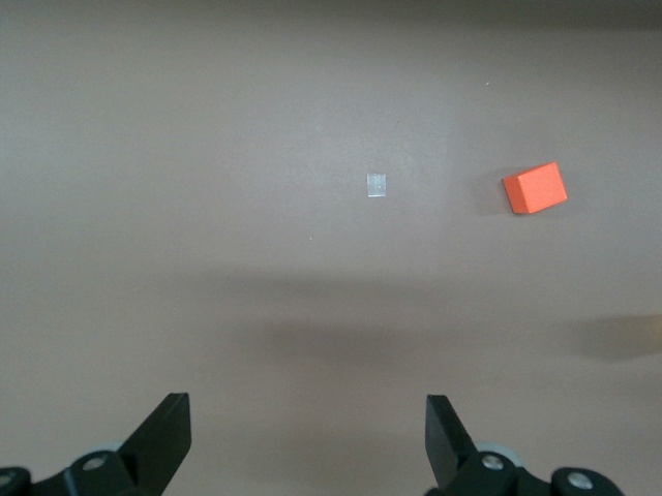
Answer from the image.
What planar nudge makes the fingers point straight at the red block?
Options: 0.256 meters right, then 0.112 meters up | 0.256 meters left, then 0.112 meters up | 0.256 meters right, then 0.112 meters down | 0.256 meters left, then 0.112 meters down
0.256 meters right, then 0.112 meters up
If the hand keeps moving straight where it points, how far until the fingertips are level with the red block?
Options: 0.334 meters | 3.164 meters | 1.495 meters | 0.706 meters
0.334 meters
